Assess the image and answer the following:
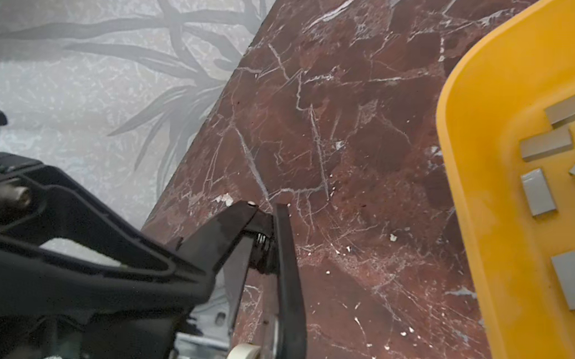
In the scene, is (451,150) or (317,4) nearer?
(451,150)

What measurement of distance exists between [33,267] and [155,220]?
22.25 inches

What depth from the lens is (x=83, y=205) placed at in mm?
138

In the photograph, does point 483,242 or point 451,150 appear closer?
point 483,242

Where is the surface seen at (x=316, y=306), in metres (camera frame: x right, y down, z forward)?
(0.024, 0.097, 0.310)

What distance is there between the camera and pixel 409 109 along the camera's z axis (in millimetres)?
328

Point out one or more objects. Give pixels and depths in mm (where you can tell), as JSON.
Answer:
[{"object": "black stapler", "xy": [286, 296]}, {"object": "yellow tray", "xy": [481, 238], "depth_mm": 172}]

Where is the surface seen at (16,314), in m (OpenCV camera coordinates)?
(-0.068, 0.032, 0.100)

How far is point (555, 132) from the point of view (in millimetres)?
219

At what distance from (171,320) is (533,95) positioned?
245 mm

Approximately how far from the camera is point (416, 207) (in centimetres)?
28.0

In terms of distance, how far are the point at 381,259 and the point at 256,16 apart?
0.612 metres

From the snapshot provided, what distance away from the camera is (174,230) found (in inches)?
22.43

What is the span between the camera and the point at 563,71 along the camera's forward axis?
0.724ft

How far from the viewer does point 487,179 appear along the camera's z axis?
0.212m

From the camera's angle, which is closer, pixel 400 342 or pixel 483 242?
pixel 483 242

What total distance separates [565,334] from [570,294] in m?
0.019

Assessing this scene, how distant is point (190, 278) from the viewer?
124 mm
